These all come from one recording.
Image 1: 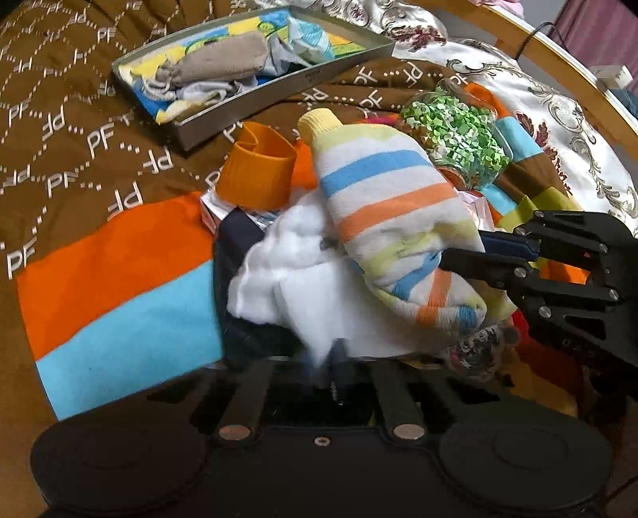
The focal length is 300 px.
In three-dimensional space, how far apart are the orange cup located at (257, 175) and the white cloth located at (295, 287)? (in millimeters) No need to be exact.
Roughly 84 millimetres.
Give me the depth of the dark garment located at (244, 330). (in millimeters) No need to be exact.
It's 164 millimetres away.
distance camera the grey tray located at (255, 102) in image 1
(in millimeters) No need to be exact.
Approximately 273 millimetres.
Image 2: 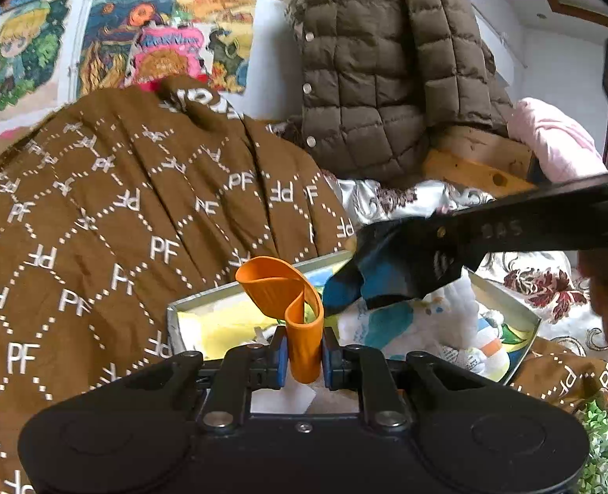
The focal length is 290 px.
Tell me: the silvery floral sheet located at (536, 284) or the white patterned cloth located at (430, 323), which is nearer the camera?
Pretty sure it's the white patterned cloth.
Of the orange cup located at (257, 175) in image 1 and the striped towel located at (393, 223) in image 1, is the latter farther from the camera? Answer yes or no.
No
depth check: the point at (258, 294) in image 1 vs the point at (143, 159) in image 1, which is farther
The more distant is the point at (143, 159) in image 1.
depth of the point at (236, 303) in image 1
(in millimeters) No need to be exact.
About 156 millimetres from the camera.
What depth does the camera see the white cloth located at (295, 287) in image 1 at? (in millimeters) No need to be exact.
Maybe 143 millimetres.
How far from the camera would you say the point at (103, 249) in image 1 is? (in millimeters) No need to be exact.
Estimated at 170 millimetres.
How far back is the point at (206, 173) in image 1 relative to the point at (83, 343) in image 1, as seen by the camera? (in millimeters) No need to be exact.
The point at (206, 173) in image 1 sits 122 millimetres further back.
